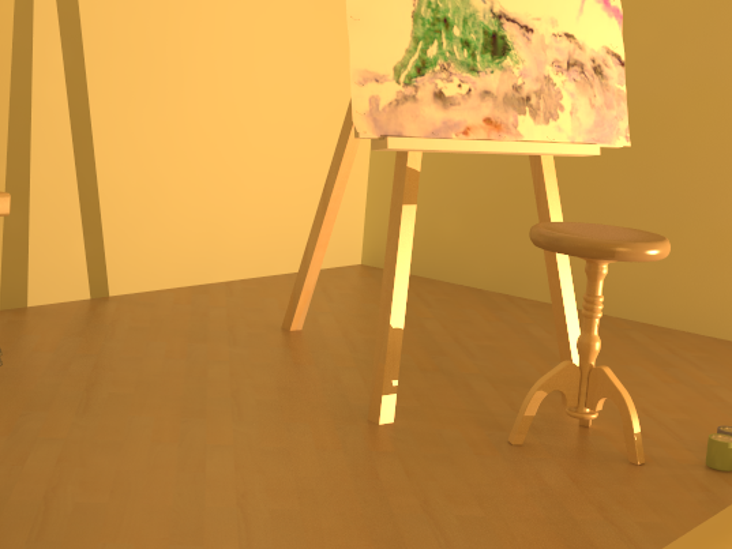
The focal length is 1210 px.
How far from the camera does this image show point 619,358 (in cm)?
414

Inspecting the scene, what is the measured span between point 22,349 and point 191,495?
1263mm

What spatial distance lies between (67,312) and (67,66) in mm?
848

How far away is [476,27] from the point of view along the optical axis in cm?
330

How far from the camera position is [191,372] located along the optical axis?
350 centimetres

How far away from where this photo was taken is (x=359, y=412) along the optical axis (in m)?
3.25

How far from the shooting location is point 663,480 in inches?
114

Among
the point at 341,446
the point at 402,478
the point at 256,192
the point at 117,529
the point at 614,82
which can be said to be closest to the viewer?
the point at 117,529

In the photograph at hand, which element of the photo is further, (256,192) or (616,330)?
(256,192)

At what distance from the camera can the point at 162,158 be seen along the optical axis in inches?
179

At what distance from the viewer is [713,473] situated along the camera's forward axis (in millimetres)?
2989

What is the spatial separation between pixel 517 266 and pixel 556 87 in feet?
5.67

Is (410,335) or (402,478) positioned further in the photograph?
(410,335)

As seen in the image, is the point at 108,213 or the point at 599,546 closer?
the point at 599,546

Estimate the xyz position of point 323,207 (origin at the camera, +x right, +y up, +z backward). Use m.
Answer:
(-0.14, 0.22, -3.96)

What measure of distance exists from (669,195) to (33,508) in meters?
3.02

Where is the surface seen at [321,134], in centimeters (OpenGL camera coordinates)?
(-20, 61, -525)

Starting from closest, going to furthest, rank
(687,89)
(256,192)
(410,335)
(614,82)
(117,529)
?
1. (117,529)
2. (614,82)
3. (410,335)
4. (687,89)
5. (256,192)

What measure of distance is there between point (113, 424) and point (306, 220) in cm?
240

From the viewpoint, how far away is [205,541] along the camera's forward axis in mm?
2320

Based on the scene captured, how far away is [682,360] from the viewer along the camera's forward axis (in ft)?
13.8

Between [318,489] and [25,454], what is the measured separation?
2.16 feet

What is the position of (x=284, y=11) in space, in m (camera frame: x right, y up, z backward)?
(-0.34, 1.09, -4.93)
